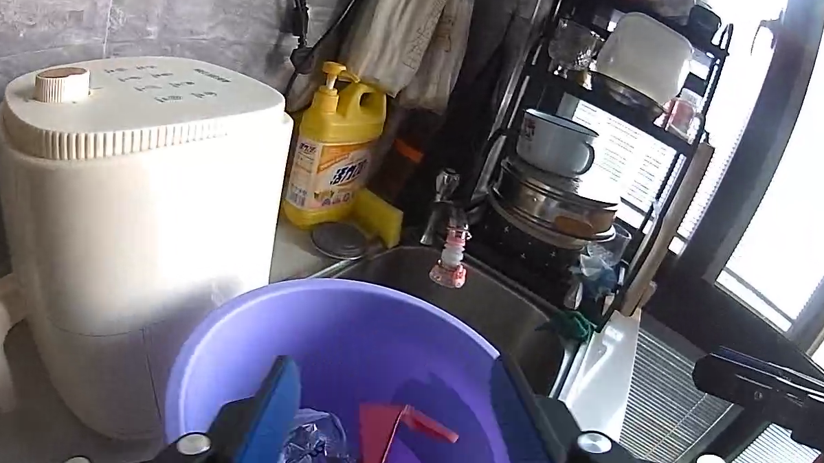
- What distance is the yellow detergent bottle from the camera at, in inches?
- 21.6 in
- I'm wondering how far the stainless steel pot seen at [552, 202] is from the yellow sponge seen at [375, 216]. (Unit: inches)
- 10.8 in
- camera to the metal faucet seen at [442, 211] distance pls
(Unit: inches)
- 25.5 in
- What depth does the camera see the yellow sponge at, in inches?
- 25.7 in
